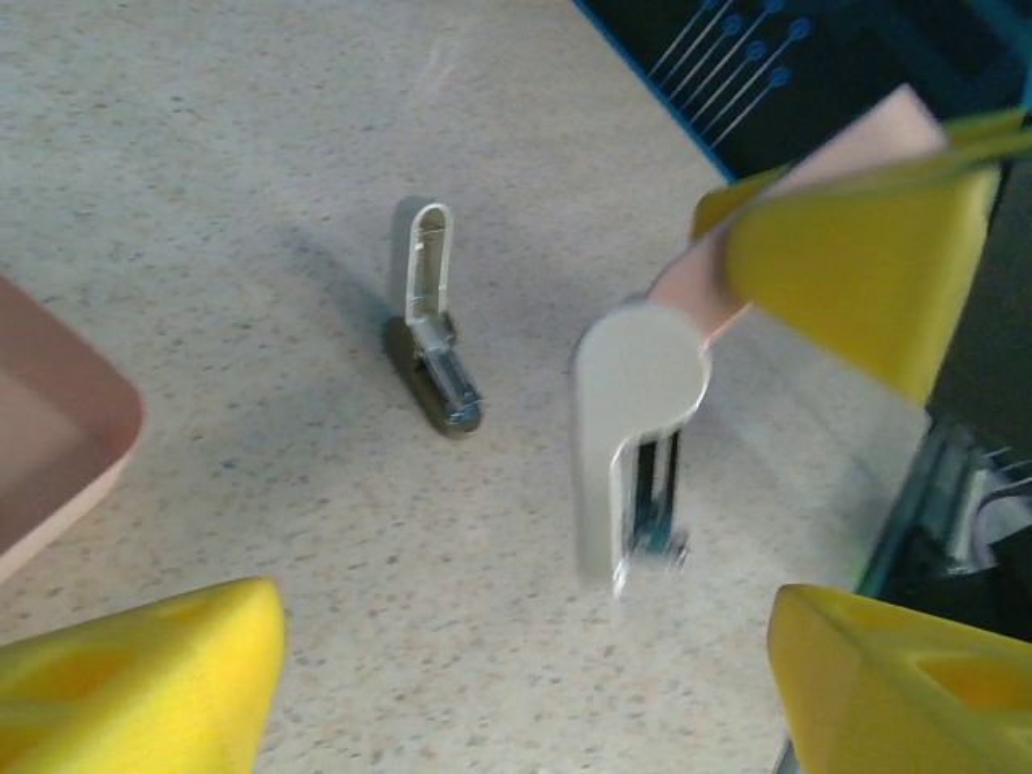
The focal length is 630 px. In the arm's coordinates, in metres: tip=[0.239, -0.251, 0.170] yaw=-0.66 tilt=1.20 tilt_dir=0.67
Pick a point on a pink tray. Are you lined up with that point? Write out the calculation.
Pink tray: pixel (70, 410)
Spot straight below the gripper: (270, 745)
Offset right in the image ≈ -0.095 m
Offset up in the image ≈ 0.095 m
Image right, in the arm's axes = (cos(yaw), sin(yaw)) = (cos(-0.66), sin(-0.66)) = (0.790, -0.613)
Image up, in the arm's axes = (-sin(yaw), cos(yaw)) = (0.613, 0.790)
Move = offset right * image right + offset up * image up = -0.095 * (0.790, -0.613) + 0.095 * (0.613, 0.790) = (-0.017, 0.133) m
New position = tip + move = (0.239, -0.251) + (-0.017, 0.133) = (0.222, -0.118) m
Length of the move = sqrt((-0.017)^2 + 0.133^2) = 0.134 m
Lined up (within 0.02 m)? 0.134 >= 0.02, so no
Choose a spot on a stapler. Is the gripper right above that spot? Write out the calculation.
Stapler: pixel (421, 334)
Spot straight below the gripper: (270, 745)
Offset right in the image ≈ 0.021 m
Offset up in the image ≈ 0.168 m
Image right, in the arm's axes = (cos(yaw), sin(yaw)) = (cos(-0.66), sin(-0.66)) = (0.790, -0.613)
Image up, in the arm's axes = (-sin(yaw), cos(yaw)) = (0.613, 0.790)
Move = offset right * image right + offset up * image up = 0.021 * (0.790, -0.613) + 0.168 * (0.613, 0.790) = (0.120, 0.120) m
New position = tip + move = (0.239, -0.251) + (0.120, 0.120) = (0.359, -0.131) m
Length of the move = sqrt(0.120^2 + 0.120^2) = 0.170 m
Lined up (within 0.02 m)? 0.170 >= 0.02, so no
